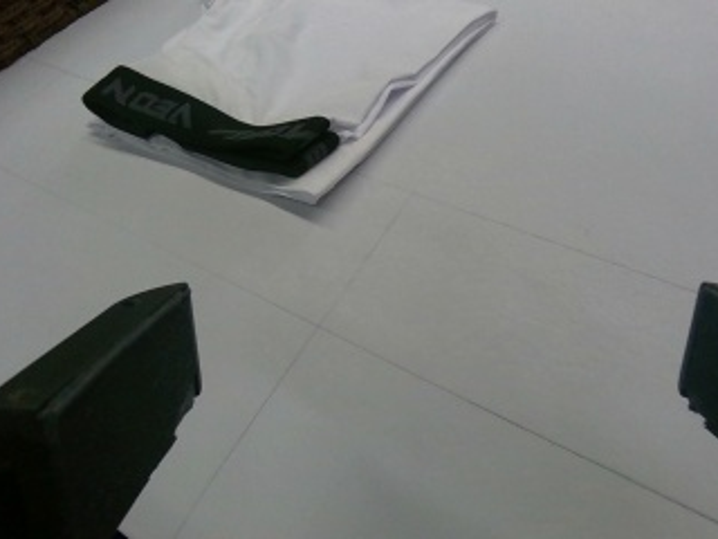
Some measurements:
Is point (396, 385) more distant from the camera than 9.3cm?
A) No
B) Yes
B
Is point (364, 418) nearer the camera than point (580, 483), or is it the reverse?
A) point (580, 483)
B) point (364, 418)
A
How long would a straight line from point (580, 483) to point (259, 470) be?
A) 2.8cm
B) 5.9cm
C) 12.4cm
C
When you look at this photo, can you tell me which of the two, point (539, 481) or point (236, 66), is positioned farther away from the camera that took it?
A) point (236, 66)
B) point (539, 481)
A
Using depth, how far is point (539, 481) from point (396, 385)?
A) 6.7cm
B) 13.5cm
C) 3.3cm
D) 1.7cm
A
